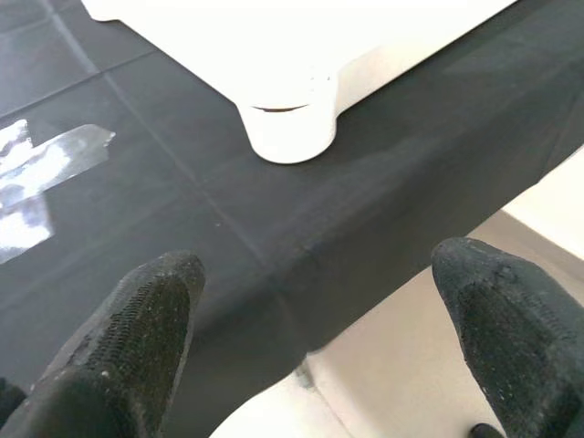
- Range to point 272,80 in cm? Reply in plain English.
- 19.5 centimeters.
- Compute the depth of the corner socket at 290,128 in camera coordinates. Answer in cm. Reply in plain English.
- 22.1 centimeters, roughly.
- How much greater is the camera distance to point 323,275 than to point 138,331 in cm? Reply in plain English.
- It's 15.3 centimeters farther away.
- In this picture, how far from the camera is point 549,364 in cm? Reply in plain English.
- Approximately 6.1 centimeters.
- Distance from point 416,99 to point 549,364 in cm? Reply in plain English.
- Straight line: 23.2 centimeters.
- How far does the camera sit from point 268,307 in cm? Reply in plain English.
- 20.9 centimeters from the camera.
